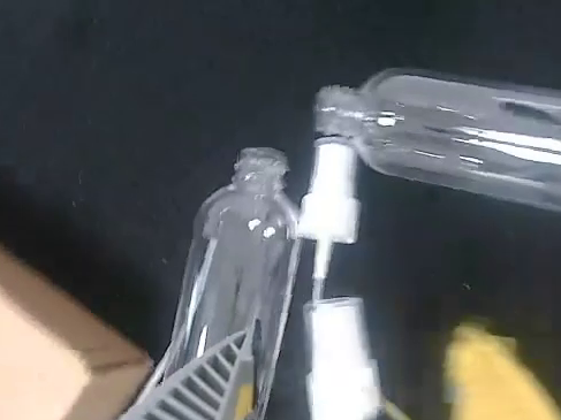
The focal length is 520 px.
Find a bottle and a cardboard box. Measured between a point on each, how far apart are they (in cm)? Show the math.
Bottle: at (244, 250), depth ≈ 23.8 cm
Cardboard box: at (50, 374), depth ≈ 19.5 cm
Offset in the image plane ≈ 8.1 cm
Depth offset = 23.8 − 19.5 = 4.3 cm
Straight-line distance = √(offset in the image plane² + depth offset²) = √(8.1² + 4.3²) = 9.2 cm
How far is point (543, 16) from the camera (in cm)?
24.1
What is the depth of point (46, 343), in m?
0.198
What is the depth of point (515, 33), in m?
0.242
